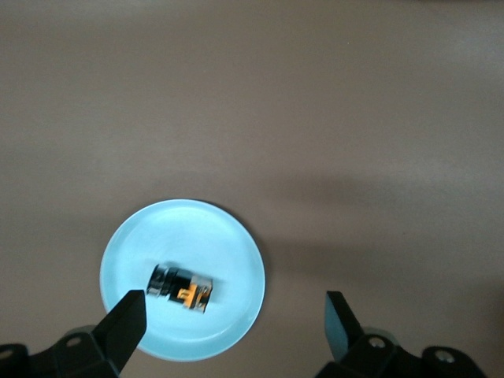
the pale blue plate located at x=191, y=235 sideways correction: left 0.062 m
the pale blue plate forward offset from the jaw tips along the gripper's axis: 0.185 m
